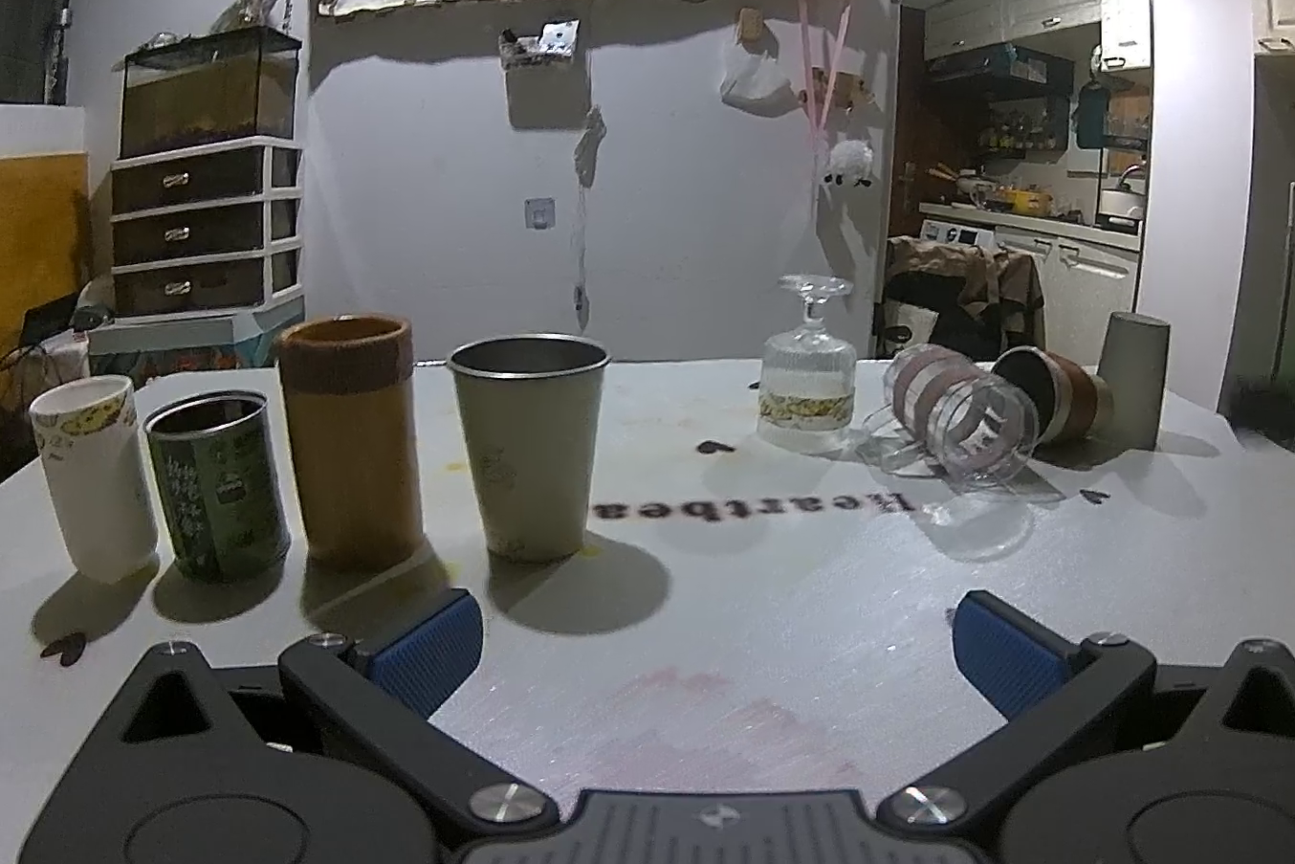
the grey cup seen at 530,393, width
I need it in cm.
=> roughly 6 cm
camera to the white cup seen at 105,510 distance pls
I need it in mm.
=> 261 mm.
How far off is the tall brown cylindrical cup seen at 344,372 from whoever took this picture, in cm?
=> Around 30 cm.
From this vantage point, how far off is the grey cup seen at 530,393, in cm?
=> Looks like 32 cm.
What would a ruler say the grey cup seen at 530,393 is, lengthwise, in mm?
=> I'd say 120 mm.
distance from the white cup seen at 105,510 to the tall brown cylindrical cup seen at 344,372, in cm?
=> Approximately 16 cm.
